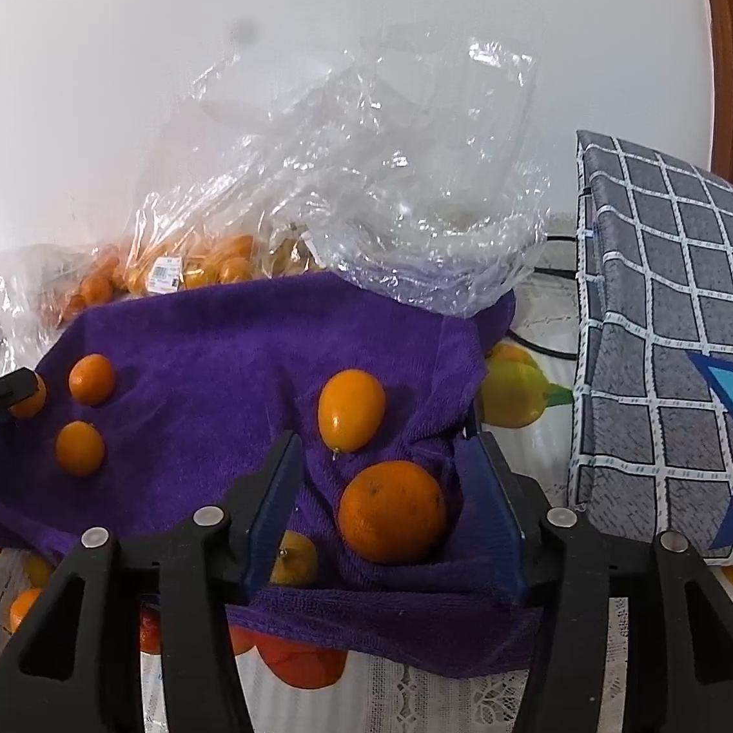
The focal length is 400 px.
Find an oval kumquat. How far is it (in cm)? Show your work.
Location: (351, 419)
Edge pixels: (351, 369), (351, 452)
Size in the image = 452 - 369 = 83 px
Actual size ≈ 3.9 cm
Depth = focal length * actual size / size in the image = 400 * 3.9 / 83 = 18.8 cm
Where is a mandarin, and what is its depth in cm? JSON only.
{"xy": [390, 512], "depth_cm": 13.0}
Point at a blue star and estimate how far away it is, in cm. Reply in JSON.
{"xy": [719, 365], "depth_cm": 16.1}
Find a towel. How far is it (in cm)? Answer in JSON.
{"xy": [223, 365], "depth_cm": 25.5}
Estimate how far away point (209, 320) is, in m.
0.280
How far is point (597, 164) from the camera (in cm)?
24.8
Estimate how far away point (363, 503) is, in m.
0.136
